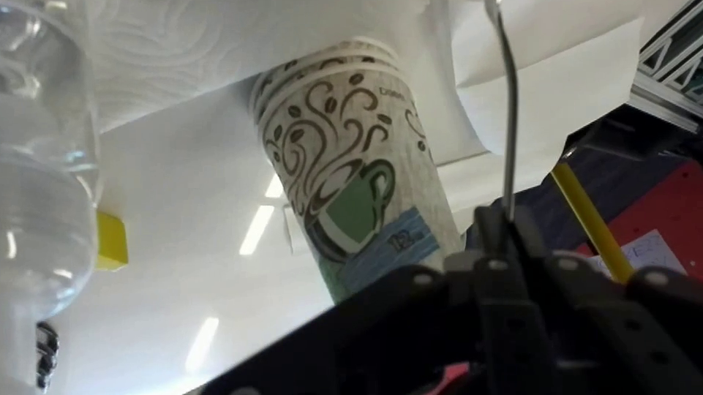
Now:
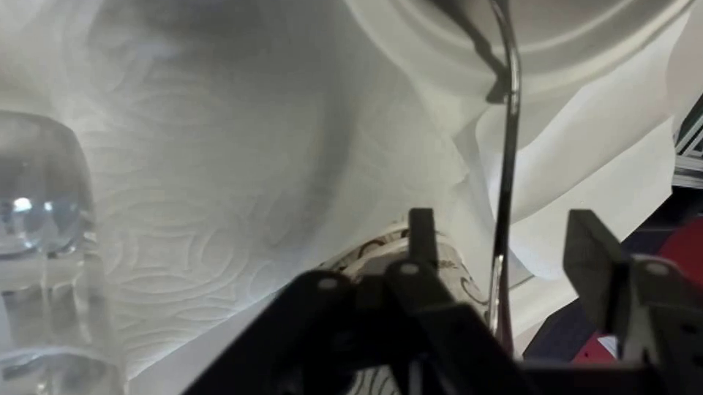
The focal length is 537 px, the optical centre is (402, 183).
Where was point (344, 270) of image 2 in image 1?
[304, 77]
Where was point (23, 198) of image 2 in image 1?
out of view
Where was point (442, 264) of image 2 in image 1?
[392, 93]
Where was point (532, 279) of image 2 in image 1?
[485, 156]
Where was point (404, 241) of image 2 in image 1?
[363, 65]
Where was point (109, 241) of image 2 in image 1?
out of view
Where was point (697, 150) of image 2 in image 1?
[677, 82]
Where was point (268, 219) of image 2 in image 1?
[240, 4]
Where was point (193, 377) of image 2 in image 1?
[158, 152]
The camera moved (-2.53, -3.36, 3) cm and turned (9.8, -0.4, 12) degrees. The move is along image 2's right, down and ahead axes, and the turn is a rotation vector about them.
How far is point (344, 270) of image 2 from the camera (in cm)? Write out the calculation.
Same point in image 1: (304, 77)
Lens distortion: small
Without the rotation = (304, 77) rotated by (-9.8, 0.4, -12) degrees = (299, 191)
Shift in y = 191 − 270 = -79 px
Pixels from centre = 191 − 183 = 8 px
Depth = (focal length × move down − pixels from centre × move ahead) ÷ shift = (537 × (-3.36) − 8 × 3) ÷ (-79) = (-1804.32 − 24) ÷ (-79) = -1828.32 ÷ (-79) = 23.1 cm
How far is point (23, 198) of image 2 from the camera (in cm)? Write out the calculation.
Same point in image 1: out of view, so can't triangulate
Estimated depth ≈ 14.2 cm
